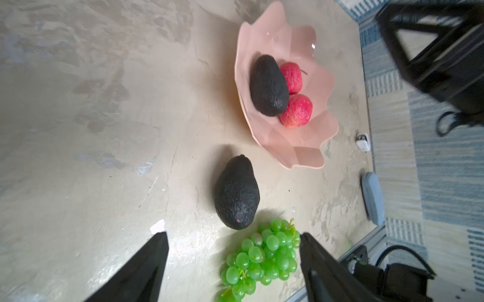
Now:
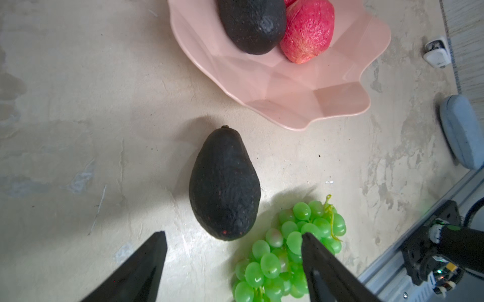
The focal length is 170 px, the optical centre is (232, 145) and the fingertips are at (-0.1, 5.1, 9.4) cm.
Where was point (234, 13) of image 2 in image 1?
[261, 91]
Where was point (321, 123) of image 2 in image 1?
[296, 168]
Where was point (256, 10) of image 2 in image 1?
[275, 95]
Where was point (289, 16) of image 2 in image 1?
[289, 101]
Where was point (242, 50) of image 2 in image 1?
[258, 110]
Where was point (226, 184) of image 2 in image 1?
[244, 190]
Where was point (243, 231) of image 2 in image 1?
[247, 223]
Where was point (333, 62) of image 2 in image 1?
[307, 132]
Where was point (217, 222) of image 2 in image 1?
[234, 213]
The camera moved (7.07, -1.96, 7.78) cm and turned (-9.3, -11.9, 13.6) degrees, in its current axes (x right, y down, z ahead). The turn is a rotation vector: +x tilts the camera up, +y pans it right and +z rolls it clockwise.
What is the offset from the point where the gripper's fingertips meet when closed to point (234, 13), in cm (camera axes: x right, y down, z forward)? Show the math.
In image 1: (261, 91)
Lens distortion: small
Corrected for the turn = (261, 91) rotated by (9.3, 11.9, -13.6) degrees = (283, 44)
Parallax in x = 283 - 234 = 49 px
Pixels from centre = 283 - 232 = 51 px
Depth = (focal length × move right - pixels from centre × move ahead) / parallax = (170 × 7.07 - 51 × 7.78) / 49 = (1201.9 - 396.78) / 49 = 805.12 / 49 = 16.4 cm
Right of the camera ≈ 0.2 cm
Down from the camera ≈ -12.0 cm
From the fingertips = (right, down, depth) - fingertips = (0.2, -12.0, 16.4) - (-0.1, 5.1, 9.4) = (0.3, -17.1, 7.0) cm
Between the fingers? no
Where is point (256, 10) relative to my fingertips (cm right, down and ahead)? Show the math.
In image 1: (275, 95)
Lens distortion: small
Corrected for the turn = (275, 95) rotated by (9.3, 11.9, -13.6) degrees = (301, 43)
Parallax in x = 301 - 256 = 45 px
Pixels from centre = 301 - 232 = 69 px
Depth = (focal length × move right - pixels from centre × move ahead) / parallax = (170 × 7.07 - 69 × 7.78) / 45 = (1201.9 - 536.82) / 45 = 665.08 / 45 = 14.8 cm
Right of the camera ≈ 2.1 cm
Down from the camera ≈ -11.1 cm
From the fingertips = (right, down, depth) - fingertips = (2.1, -11.1, 14.8) - (-0.1, 5.1, 9.4) = (2.2, -16.2, 5.4) cm
Between the fingers? no
